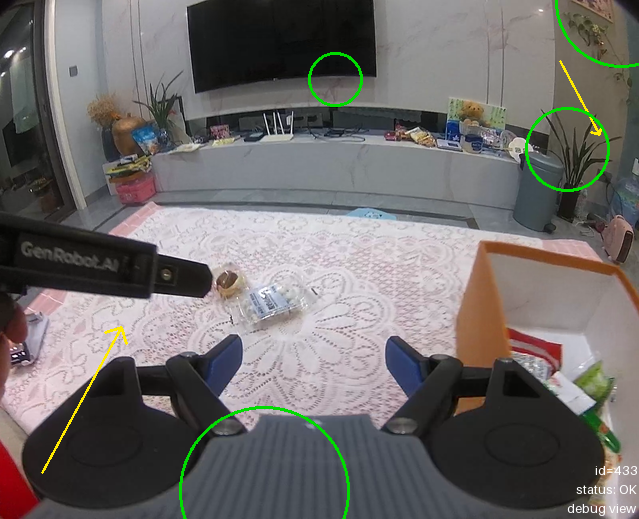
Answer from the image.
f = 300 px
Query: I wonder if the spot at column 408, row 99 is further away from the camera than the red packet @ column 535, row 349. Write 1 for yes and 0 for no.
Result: 1
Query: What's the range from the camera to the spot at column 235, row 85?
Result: 1.60 meters.
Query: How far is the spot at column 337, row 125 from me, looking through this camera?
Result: 1.77 meters.
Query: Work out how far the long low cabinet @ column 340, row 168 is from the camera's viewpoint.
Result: 1.64 meters.
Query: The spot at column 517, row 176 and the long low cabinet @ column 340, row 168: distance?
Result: 1.04 meters.
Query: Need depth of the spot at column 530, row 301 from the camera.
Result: 0.29 meters.
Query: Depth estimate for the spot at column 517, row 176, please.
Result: 1.36 meters.
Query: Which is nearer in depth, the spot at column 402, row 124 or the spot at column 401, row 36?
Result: The spot at column 401, row 36.
